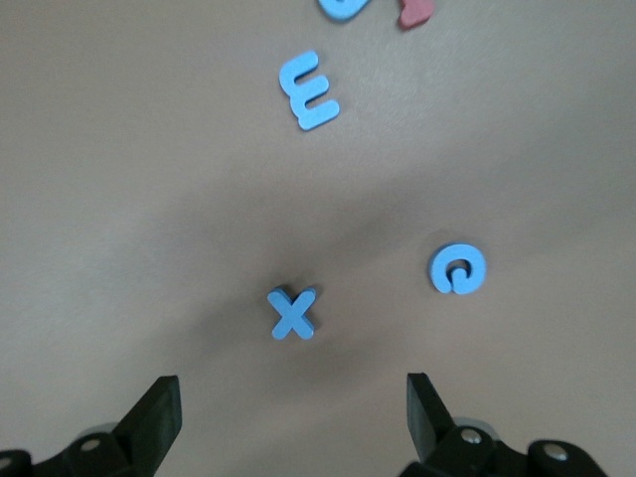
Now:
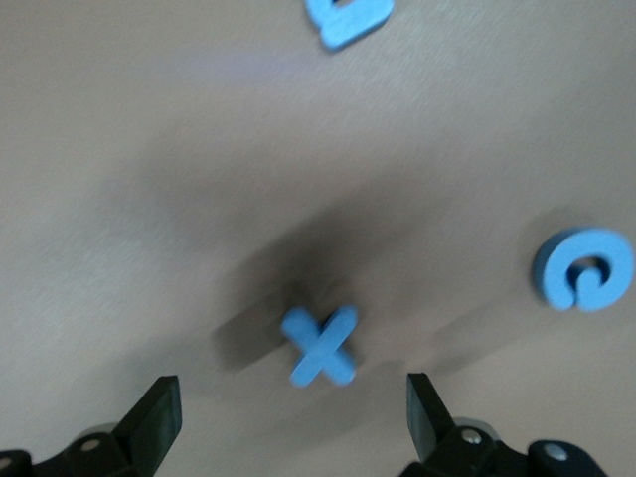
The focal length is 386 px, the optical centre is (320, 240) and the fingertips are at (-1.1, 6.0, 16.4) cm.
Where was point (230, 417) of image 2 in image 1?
[229, 361]
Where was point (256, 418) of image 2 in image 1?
[247, 362]
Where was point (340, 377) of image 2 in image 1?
[304, 333]
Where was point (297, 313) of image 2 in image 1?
[277, 291]
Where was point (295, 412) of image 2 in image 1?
[274, 359]
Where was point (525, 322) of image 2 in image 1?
[423, 300]
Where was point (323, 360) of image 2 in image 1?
[293, 322]
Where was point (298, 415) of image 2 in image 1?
[276, 361]
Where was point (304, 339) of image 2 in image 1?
[281, 307]
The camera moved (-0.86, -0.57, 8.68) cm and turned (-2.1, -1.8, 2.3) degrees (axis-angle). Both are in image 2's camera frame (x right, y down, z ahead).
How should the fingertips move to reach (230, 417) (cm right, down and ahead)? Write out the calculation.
In image 1: (229, 361)
Lens distortion: small
Corrected for the turn = (229, 361) rotated by (2.1, 1.8, -2.3) degrees = (247, 348)
Shift in y = 348 - 417 = -69 px
Pixels from centre = 348 - 240 = 108 px
Depth = (focal length * move down - pixels from centre * move ahead) / shift = (386 * (-0.57) - 108 * 8.68) / (-69) = (-220.02 - 937.44) / (-69) = -1157.46 / (-69) = 16.8 cm
Right of the camera = (x - centre x) * depth / focal length = (230 - 320) * 16.8 / 386 = -3.9 cm
Down from the camera = (y - centre y) * depth / focal length = (417 - 240) * 16.8 / 386 = 7.7 cm
From the fingertips = (right, down, depth) - fingertips = (-3.9, 7.7, 16.8) - (-1.1, 6.0, 16.4) = (-2.8, 1.7, 0.4) cm
If I closed now, would that point be between the fingertips? no
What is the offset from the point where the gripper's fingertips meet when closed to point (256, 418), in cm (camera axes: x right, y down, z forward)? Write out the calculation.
In image 1: (247, 362)
Lens distortion: small
Corrected for the turn = (247, 362) rotated by (2.1, 1.8, -2.3) degrees = (265, 349)
Shift in y = 349 - 418 = -69 px
Pixels from centre = 349 - 240 = 109 px
Depth = (focal length * move down - pixels from centre * move ahead) / shift = (386 * (-0.57) - 109 * 8.68) / (-69) = (-220.02 - 946.12) / (-69) = -1166.14 / (-69) = 16.9 cm
Right of the camera = (x - centre x) * depth / focal length = (256 - 320) * 16.9 / 386 = -2.8 cm
Down from the camera = (y - centre y) * depth / focal length = (418 - 240) * 16.9 / 386 = 7.8 cm
From the fingertips = (right, down, depth) - fingertips = (-2.8, 7.8, 16.9) - (-1.1, 6.0, 16.4) = (-1.7, 1.8, 0.5) cm
If I closed now, would that point be between the fingertips? no
